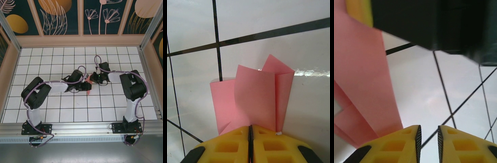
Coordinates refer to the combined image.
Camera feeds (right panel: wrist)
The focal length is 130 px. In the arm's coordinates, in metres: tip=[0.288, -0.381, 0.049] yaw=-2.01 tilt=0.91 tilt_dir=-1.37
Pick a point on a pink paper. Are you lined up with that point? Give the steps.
Pink paper: at (357, 74)
Going straight down, the gripper lands at: (398, 121)
Error right in the image ~ -0.035 m
Error up in the image ~ 0.040 m
Image right, in the arm's axes = (cos(yaw), sin(yaw)) = (cos(-2.01), sin(-2.01)) = (-0.425, -0.905)
Image up, in the arm's axes = (-sin(yaw), cos(yaw)) = (0.905, -0.425)
Move = error right * image right + error up * image up = -0.035 * (-0.425, -0.905) + 0.040 * (0.905, -0.425) = (0.051, 0.015) m
Goal = tip + move = (0.288, -0.381) + (0.051, 0.015) = (0.339, -0.366) m
Distance to move = sqrt(0.051**2 + 0.015**2) = 0.053 m
Lined up (within 0.02 m)? 0.053 >= 0.02, so no
